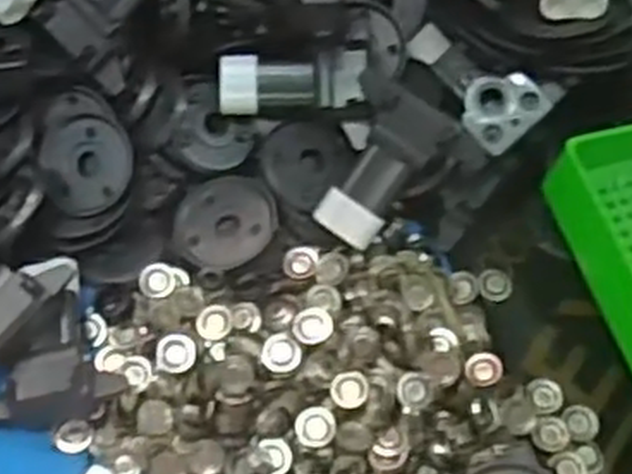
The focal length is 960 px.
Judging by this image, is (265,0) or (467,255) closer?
(265,0)

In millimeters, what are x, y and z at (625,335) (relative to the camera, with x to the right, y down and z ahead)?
(117, 38, 382)

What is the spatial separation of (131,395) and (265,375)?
5.3 cm

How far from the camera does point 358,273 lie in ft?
1.312

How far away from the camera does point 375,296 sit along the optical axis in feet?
1.298

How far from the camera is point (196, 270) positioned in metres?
0.399

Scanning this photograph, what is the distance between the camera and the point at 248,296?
0.404 meters

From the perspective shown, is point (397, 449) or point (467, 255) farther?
point (467, 255)

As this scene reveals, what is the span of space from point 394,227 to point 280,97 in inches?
2.92

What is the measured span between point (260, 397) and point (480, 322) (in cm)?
9.8

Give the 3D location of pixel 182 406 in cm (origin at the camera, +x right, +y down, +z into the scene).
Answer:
(-5.3, 6.6, 37.6)

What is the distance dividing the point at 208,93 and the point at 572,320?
18.1cm

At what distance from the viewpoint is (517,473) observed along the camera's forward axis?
0.359 m

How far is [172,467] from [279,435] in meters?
0.043

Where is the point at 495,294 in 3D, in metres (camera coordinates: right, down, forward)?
(0.076, 0.025, 0.423)

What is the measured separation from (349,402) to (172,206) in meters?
0.114

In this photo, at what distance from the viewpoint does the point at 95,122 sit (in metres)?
0.394

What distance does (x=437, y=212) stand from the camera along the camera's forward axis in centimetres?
42.4

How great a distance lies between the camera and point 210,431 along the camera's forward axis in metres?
0.375

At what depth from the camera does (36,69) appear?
38.9cm
